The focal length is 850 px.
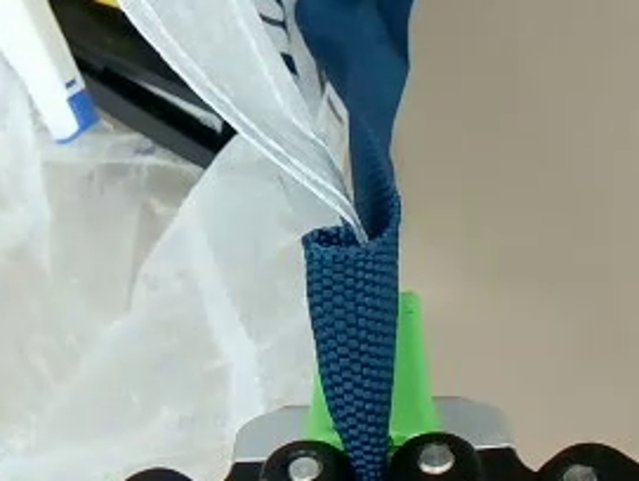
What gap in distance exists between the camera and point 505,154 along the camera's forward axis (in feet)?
1.170

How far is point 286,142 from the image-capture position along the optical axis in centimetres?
10.9

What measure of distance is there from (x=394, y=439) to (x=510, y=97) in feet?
0.851

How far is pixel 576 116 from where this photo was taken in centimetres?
34.6

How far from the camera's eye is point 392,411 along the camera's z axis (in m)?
0.116

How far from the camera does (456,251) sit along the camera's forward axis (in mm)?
375

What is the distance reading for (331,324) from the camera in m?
0.112

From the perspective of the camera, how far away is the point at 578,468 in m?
0.099

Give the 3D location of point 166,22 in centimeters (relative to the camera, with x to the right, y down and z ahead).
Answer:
(-1.9, -2.7, 10.1)

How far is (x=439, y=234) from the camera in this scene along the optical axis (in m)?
0.374

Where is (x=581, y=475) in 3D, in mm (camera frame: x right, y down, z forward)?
(32, 29, 98)

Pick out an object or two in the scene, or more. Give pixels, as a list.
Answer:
- pen [20, 24]

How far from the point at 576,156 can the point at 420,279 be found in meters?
0.089
